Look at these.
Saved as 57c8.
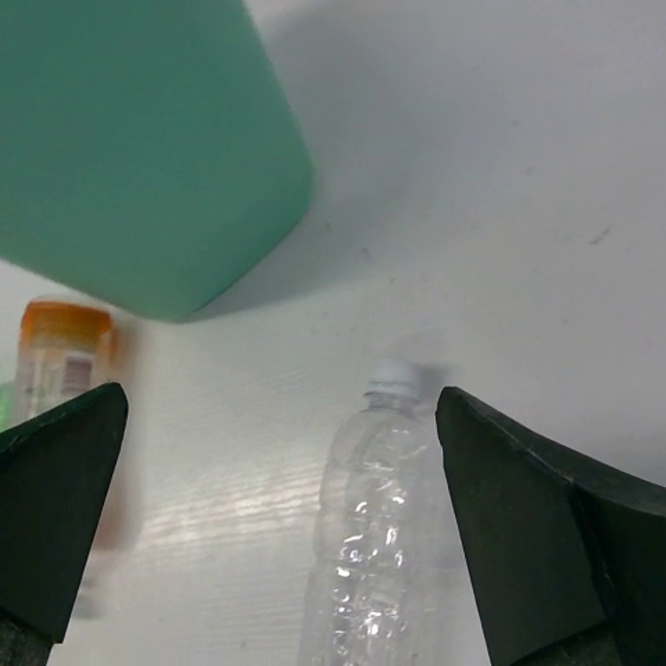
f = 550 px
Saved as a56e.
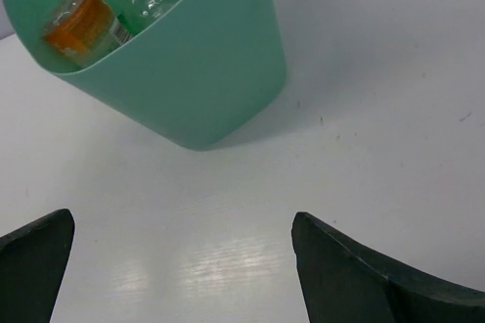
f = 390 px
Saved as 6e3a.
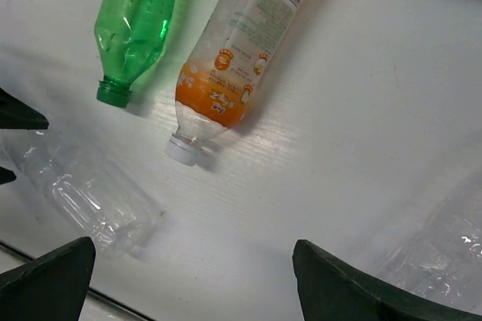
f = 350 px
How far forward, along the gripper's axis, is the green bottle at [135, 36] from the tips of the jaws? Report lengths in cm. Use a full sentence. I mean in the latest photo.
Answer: Measured along the approach axis, the fingertips are short of the green bottle at [135, 36] by 23.0cm.
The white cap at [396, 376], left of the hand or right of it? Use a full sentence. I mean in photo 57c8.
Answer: The white cap at [396, 376] lies to the gripper's right.
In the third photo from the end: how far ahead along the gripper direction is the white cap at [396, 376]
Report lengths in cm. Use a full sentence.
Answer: The fingertips would draw even with the white cap at [396, 376] after a forward move of 9.8cm.
